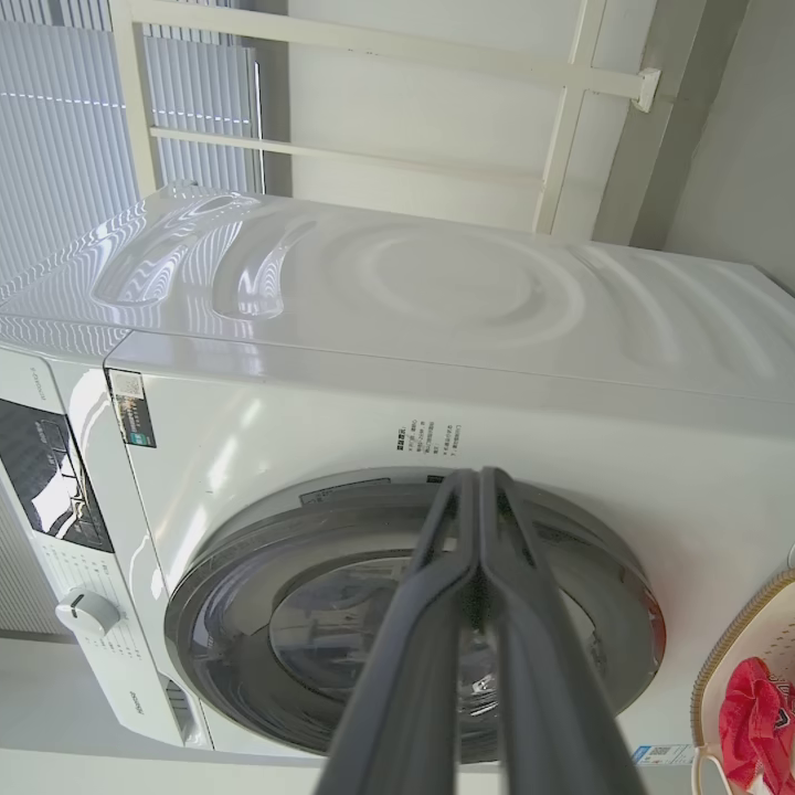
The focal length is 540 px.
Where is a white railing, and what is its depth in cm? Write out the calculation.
Position in the image: (572, 73)
Edge pixels: (127, 116), (579, 116)
Size in pixels = 579 - 127 = 452 px
Actual size ≈ 92.1 cm
Distance from the camera = focal length × actual size / size in pixels = 540 × 92.1 / 452 = 110.0 cm
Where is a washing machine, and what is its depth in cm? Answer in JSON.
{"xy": [237, 373], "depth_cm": 41.0}
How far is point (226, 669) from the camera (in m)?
0.566
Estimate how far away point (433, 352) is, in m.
0.473
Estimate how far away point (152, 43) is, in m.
1.137
